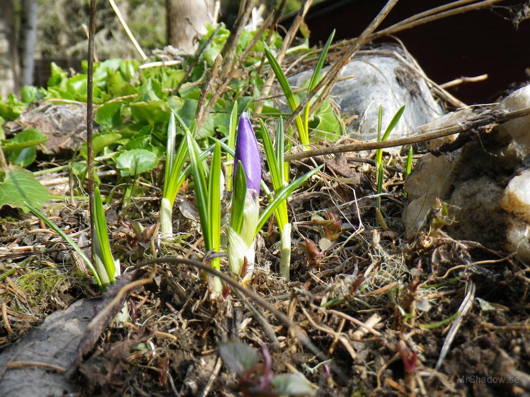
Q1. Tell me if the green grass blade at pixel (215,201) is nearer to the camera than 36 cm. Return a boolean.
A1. True

